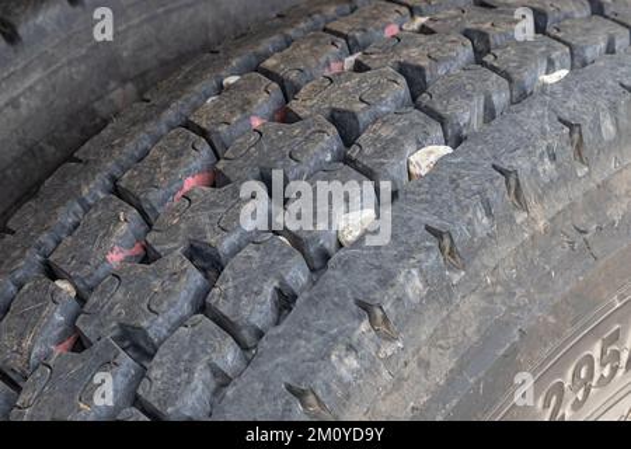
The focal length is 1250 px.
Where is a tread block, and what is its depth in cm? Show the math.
Position in the image: (80, 386)
Opposite edges: (13, 410), (140, 368)
Size in the image = √((140 − 13)² + (410 − 368)²) = 134 px
Actual size ≈ 5.5 cm
Distance = focal length × actual size / size in the image = 1250 × 5.5 / 134 = 51.3 cm
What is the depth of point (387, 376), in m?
0.496
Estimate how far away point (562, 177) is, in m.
0.547
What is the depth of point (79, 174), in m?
0.618
